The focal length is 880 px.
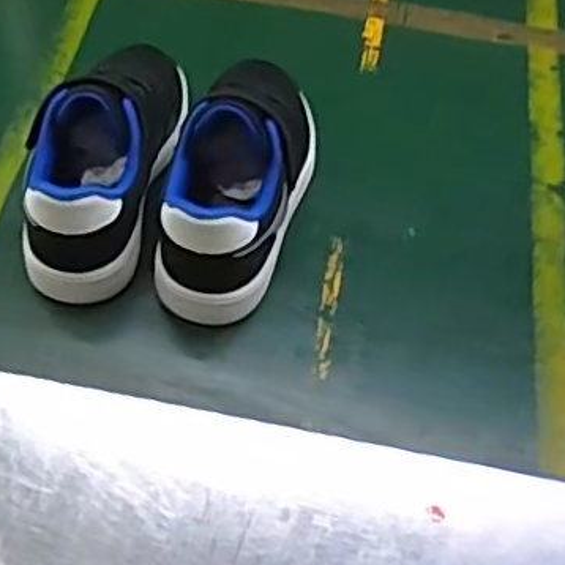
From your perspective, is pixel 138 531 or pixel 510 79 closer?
pixel 138 531

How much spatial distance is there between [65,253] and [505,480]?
256 mm

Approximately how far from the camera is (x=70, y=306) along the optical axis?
50.7cm

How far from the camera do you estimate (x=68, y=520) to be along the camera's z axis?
0.403 metres

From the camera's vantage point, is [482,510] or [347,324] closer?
[482,510]

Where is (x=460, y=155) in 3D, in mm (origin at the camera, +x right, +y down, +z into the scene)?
(119, -85, 598)

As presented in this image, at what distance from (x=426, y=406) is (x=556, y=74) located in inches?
11.72

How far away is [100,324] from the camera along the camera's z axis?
0.508m

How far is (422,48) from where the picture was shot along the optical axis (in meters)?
0.656

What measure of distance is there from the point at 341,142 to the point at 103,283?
7.67 inches

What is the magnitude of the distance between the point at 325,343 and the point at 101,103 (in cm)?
18.3

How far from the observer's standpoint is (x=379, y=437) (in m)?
0.469

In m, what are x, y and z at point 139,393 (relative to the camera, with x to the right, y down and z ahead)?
(-0.078, 0.061, 0.483)

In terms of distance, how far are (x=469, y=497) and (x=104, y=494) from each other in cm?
17.3

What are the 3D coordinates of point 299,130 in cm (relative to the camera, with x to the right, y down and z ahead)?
(1.0, -9.7, 55.9)

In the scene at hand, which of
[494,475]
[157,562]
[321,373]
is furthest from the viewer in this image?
[321,373]

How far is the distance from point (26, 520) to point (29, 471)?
0.076ft

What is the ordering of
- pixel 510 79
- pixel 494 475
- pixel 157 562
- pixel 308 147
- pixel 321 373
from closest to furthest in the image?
1. pixel 157 562
2. pixel 494 475
3. pixel 321 373
4. pixel 308 147
5. pixel 510 79

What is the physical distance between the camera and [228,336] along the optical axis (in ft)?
1.657

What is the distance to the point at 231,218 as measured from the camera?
0.456 m

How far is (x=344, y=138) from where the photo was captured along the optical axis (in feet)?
1.943

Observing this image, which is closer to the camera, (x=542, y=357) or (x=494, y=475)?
(x=494, y=475)

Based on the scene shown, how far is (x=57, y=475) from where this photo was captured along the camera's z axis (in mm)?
414
